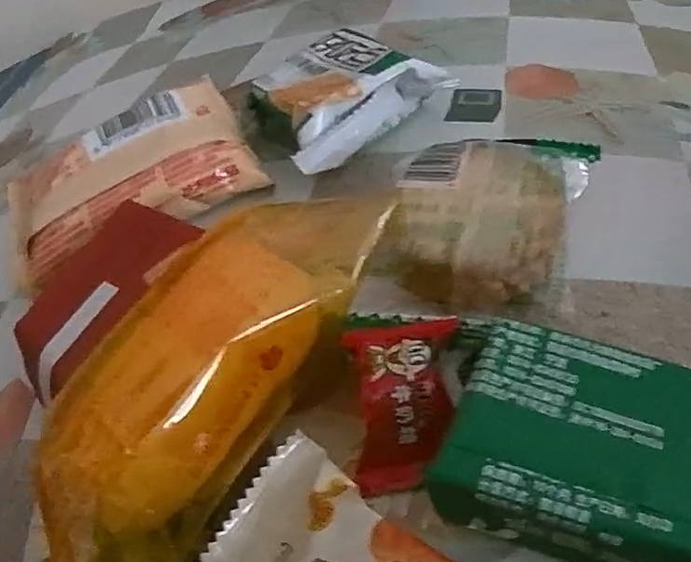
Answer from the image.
Input: Along the viewing direction, how far away is point (427, 4)? Report lengths in cm.
Output: 30.0
Input: Next: point (639, 478) or point (24, 394), which is closer to the camera?
Output: point (639, 478)
Input: For this photo, is point (243, 131) or point (0, 255) closer to the camera?
Output: point (243, 131)
Input: Which is further into the scene, point (106, 161) or point (250, 326)?
Output: point (106, 161)
